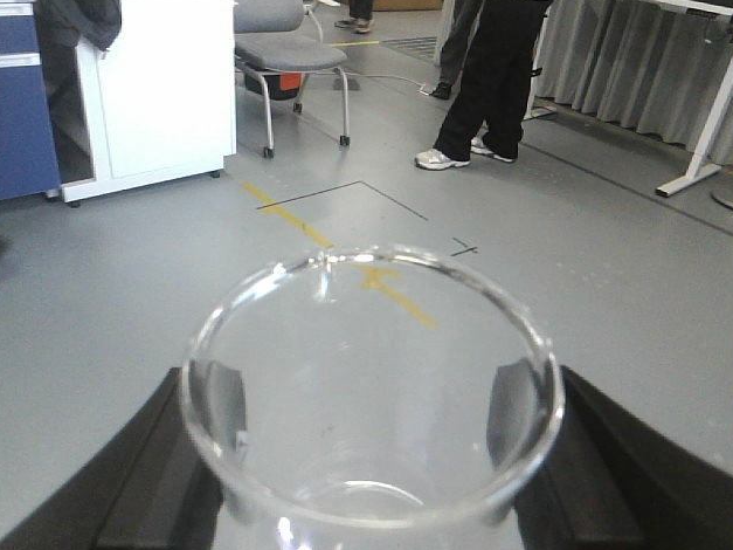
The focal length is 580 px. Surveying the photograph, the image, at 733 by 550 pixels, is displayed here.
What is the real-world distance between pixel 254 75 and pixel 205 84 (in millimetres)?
445

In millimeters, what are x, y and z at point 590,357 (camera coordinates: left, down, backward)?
(-662, 243, -1726)

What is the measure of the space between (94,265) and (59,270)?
9.8cm

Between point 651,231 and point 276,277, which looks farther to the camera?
point 651,231

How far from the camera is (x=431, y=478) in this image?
0.130m

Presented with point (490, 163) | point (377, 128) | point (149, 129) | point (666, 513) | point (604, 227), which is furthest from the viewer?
point (377, 128)

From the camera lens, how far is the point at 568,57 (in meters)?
3.705

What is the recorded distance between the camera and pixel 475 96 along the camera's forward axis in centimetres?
262.8

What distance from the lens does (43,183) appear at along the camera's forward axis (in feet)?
6.547

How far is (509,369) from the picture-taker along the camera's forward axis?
0.383 ft

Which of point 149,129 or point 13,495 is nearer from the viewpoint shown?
point 13,495

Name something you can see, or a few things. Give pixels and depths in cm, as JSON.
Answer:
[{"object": "grey chair", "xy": [289, 53], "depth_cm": 259.5}]

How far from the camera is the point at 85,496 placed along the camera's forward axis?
8.2 cm

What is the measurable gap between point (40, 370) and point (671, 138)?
339.2 cm

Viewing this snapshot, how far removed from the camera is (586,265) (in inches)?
85.64

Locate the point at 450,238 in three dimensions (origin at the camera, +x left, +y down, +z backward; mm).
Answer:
(-324, -143, -2228)

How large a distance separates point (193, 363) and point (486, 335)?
0.192 feet

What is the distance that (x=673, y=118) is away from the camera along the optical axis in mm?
3321
